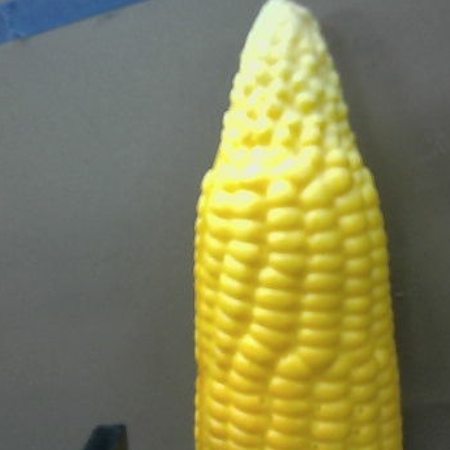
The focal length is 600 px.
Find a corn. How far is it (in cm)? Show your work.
Pixel: (296, 337)
Edge pixels: (194, 268), (388, 262)
Apparent span = √((388 - 194)² + (268 - 262)²) = 194 px
Physical span ≈ 4.1 cm
Depth = focal length × physical span / apparent span = 600 × 4.1 / 194 = 12.7 cm
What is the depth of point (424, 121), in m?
0.14
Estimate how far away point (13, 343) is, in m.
0.19
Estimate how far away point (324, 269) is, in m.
0.12
